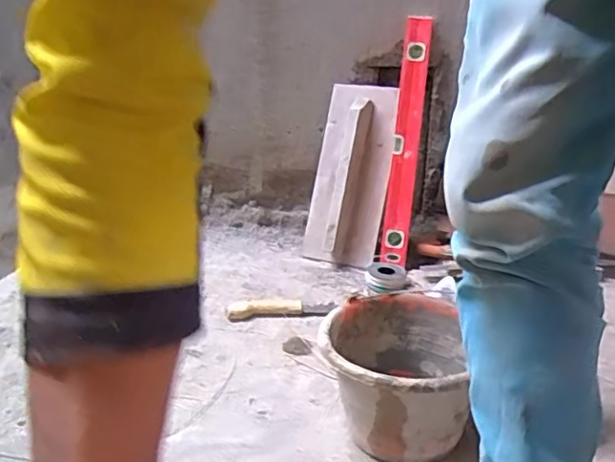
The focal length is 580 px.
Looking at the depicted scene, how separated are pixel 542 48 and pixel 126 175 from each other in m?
0.296

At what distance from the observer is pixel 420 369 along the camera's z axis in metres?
0.859

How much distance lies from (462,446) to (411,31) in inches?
35.66

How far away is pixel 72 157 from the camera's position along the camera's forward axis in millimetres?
241

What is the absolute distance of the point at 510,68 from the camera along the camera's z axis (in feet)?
1.339

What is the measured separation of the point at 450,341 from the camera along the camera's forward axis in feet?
2.772

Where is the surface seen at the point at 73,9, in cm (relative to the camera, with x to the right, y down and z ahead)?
(-9.4, -8.9, 23.2)

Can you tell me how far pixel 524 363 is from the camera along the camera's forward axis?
1.519ft

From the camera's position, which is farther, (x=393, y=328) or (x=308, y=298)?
(x=308, y=298)

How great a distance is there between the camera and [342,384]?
74.1 centimetres

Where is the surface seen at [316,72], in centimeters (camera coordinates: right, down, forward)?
(2.0, -36.8, 133.8)

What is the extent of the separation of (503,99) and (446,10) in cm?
98.0

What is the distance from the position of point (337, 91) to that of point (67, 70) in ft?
3.897

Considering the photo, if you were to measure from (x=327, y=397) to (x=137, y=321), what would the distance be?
0.681 m

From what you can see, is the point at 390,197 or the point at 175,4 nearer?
the point at 175,4

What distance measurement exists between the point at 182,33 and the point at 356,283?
1061 mm

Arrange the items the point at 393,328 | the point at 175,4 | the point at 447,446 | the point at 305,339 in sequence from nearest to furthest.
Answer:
the point at 175,4
the point at 447,446
the point at 393,328
the point at 305,339

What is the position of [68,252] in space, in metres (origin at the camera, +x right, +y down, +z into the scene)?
(-0.099, 0.009, 0.240)

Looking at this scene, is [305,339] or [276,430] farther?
[305,339]

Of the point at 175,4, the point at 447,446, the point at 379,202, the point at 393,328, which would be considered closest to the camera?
the point at 175,4

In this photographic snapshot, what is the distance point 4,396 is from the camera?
86.7 cm

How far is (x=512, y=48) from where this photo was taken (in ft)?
1.351

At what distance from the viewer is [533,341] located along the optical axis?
1.507ft
